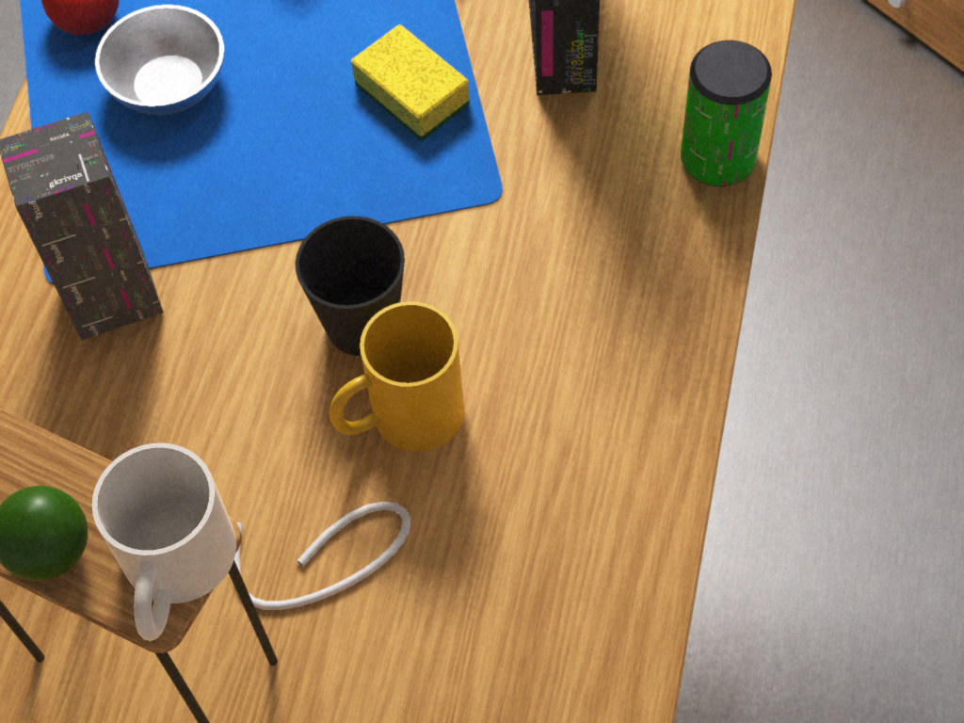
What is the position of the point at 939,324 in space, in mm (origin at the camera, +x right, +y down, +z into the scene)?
(633, -51, 2317)

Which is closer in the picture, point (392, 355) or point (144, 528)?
point (144, 528)

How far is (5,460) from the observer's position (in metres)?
1.057

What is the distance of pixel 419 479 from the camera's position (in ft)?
4.335

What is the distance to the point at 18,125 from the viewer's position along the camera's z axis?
1.507m

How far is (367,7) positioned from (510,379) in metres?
0.416

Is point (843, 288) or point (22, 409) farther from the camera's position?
point (843, 288)

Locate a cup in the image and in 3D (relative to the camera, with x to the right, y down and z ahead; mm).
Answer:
[350,275], at (-108, -71, 1381)

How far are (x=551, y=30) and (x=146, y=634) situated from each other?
2.270ft

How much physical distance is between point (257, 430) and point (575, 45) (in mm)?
430

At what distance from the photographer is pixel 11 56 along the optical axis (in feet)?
8.568

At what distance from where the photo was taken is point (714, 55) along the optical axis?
1.362 meters

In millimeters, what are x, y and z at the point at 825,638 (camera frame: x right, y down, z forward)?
(431, 348, 2103)

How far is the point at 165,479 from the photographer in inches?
39.80

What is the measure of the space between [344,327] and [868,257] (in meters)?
1.245

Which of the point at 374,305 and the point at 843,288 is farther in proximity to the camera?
the point at 843,288

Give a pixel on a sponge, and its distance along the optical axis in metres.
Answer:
(410,82), 1.467 metres

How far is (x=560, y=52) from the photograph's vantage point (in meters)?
1.450

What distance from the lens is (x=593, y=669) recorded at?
1.240 metres
